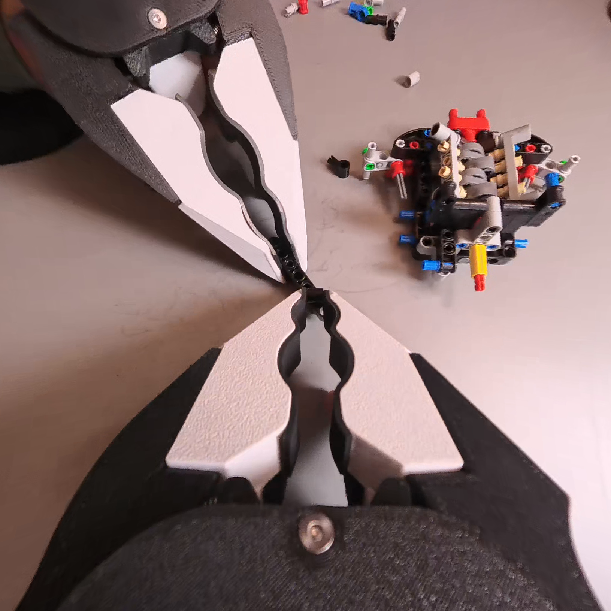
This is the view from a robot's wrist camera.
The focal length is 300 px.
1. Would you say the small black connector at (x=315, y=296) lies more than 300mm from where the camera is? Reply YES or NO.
NO.
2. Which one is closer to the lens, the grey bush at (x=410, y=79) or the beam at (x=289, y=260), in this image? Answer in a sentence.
Checking the grey bush at (x=410, y=79) against the beam at (x=289, y=260), the one with less depth is the beam.
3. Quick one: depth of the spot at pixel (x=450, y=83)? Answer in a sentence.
The distance between the lens and the spot at pixel (x=450, y=83) is 224mm.
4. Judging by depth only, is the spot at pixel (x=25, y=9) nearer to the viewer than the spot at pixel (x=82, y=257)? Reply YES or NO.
YES.
